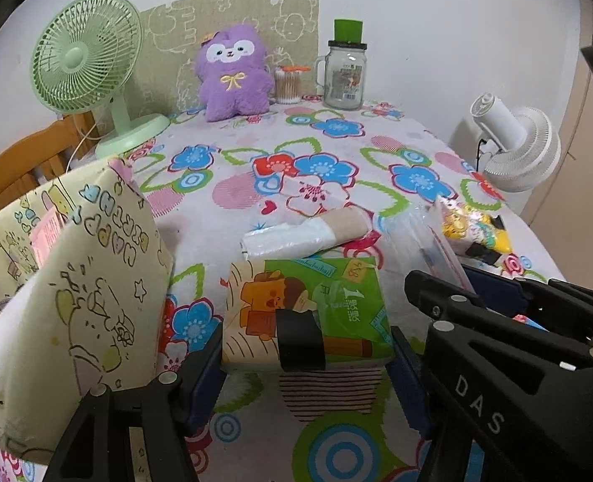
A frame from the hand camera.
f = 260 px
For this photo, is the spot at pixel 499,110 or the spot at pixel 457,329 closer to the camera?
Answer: spot at pixel 457,329
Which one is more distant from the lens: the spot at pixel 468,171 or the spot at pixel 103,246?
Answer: spot at pixel 468,171
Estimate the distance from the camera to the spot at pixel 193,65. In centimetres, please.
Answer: 43.8
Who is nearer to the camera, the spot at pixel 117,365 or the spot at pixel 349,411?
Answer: spot at pixel 117,365
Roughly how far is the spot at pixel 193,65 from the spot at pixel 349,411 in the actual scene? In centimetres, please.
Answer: 63.5
